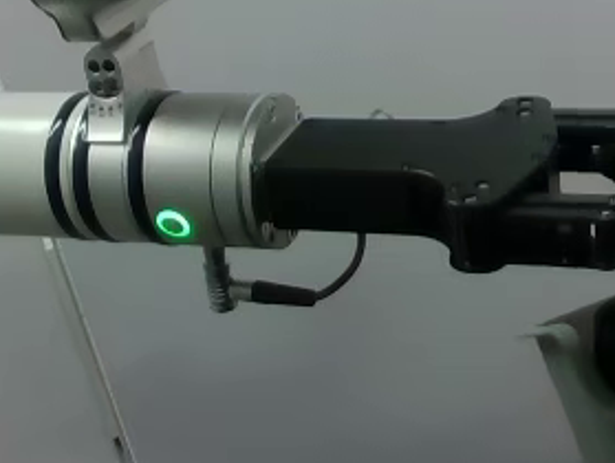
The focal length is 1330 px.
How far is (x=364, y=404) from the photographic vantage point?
0.72 m

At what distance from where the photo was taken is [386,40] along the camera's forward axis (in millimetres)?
747

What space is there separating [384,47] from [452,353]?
0.17 meters

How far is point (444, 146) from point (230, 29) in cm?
30.8

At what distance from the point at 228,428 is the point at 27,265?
0.13 metres

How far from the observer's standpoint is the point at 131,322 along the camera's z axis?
0.69m

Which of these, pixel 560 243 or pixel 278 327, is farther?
pixel 278 327

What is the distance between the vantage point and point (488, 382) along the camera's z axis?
0.74 metres

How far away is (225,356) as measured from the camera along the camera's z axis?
27.54 inches

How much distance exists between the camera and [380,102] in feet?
2.43

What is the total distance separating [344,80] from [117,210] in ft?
0.98

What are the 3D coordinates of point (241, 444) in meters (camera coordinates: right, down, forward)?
(-0.034, 0.111, 0.696)

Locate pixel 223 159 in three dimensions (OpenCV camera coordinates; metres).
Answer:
(-0.028, -0.024, 0.445)

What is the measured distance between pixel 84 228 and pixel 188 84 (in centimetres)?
25.2

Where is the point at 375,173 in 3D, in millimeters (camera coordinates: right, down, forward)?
(22, -19, 431)

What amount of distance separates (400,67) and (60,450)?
0.28 m

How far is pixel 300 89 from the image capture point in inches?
28.73

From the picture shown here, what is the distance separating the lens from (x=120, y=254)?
69.1 centimetres

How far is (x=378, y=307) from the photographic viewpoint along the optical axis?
0.72 meters

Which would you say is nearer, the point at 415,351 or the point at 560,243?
the point at 560,243

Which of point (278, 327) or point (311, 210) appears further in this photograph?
point (278, 327)
